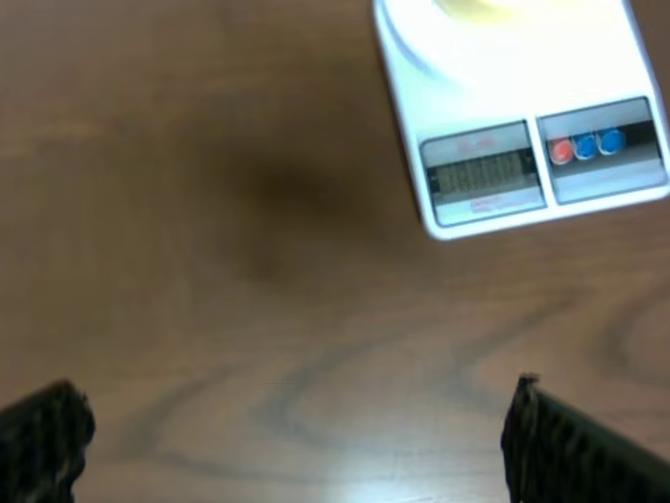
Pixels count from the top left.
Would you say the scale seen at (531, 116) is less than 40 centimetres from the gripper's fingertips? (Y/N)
Y
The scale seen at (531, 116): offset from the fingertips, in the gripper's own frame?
right 14.0 centimetres; up 2.5 centimetres; forward 21.2 centimetres
